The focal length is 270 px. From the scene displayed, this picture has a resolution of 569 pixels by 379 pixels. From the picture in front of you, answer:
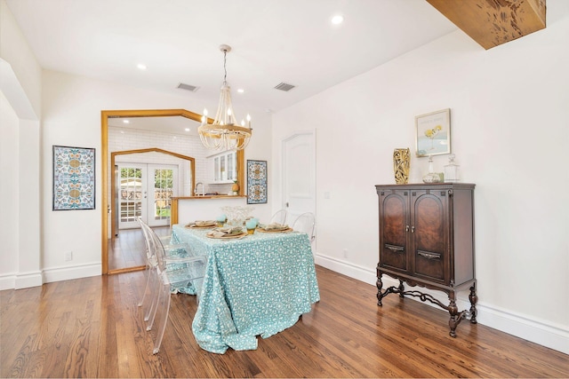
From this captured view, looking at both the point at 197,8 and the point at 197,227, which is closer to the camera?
the point at 197,8

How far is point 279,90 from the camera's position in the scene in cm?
420

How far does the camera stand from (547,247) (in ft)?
6.92

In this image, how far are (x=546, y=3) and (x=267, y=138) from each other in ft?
13.2

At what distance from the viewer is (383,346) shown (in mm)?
2057

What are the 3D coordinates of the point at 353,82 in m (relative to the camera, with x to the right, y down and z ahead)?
(0.95, -1.47, 3.71)

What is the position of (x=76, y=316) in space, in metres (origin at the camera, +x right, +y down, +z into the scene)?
(-1.96, 1.20, 2.54)

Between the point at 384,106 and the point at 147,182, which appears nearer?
the point at 384,106

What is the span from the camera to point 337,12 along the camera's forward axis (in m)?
2.35

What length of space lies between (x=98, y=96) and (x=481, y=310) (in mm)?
5242

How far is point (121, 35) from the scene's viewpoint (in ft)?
8.83

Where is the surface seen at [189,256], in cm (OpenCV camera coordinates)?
(-92, 66, 263)

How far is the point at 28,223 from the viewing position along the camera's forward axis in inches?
133

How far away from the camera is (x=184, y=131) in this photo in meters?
6.70

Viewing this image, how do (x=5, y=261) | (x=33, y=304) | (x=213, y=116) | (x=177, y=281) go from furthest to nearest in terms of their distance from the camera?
(x=213, y=116)
(x=5, y=261)
(x=33, y=304)
(x=177, y=281)

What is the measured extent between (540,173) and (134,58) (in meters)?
4.17

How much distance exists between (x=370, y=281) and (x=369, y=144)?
176 centimetres

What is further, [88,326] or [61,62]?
[61,62]

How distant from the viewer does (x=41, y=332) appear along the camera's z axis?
2.25 meters

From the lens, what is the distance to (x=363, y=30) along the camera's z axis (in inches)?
103

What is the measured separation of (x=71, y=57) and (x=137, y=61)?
741 millimetres

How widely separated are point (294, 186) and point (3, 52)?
12.6ft

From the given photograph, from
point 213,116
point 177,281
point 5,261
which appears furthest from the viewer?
point 213,116
